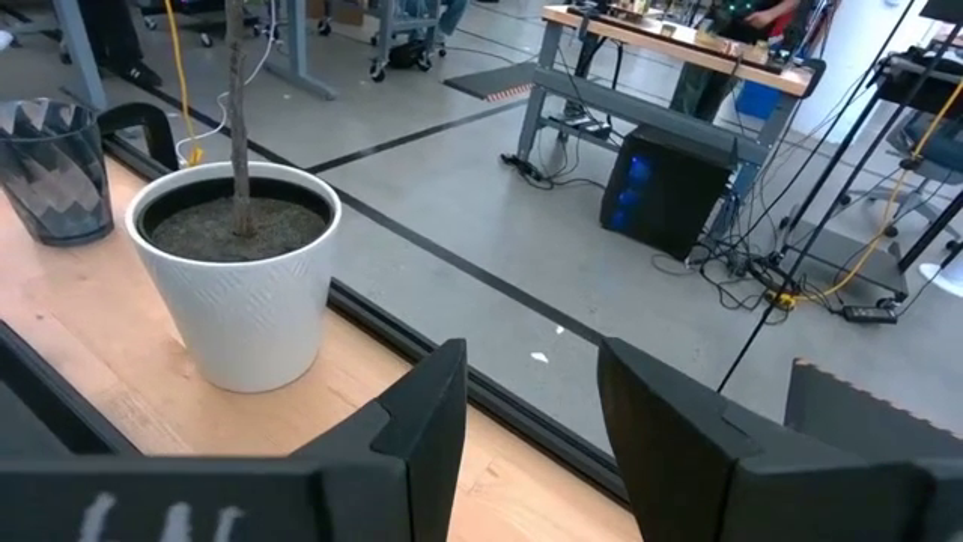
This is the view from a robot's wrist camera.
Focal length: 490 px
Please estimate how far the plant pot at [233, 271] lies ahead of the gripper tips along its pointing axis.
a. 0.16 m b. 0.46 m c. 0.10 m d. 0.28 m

a

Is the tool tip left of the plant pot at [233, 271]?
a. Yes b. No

b

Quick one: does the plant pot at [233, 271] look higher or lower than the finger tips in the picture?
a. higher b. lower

a

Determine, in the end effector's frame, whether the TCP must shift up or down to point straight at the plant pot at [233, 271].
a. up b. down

b

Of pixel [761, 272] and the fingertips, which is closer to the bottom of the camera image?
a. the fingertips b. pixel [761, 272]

a

